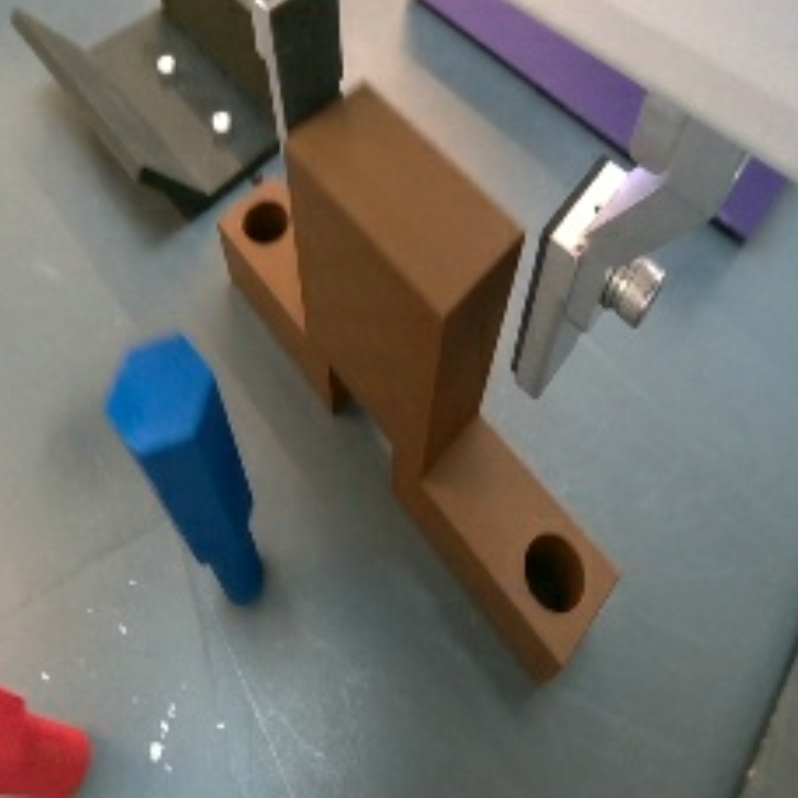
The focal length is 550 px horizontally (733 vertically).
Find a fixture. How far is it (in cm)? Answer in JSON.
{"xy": [159, 113], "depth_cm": 28.9}
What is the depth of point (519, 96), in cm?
31.4
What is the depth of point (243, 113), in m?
0.29
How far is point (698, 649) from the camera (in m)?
0.19
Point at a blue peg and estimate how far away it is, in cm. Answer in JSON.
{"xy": [194, 463], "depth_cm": 11.7}
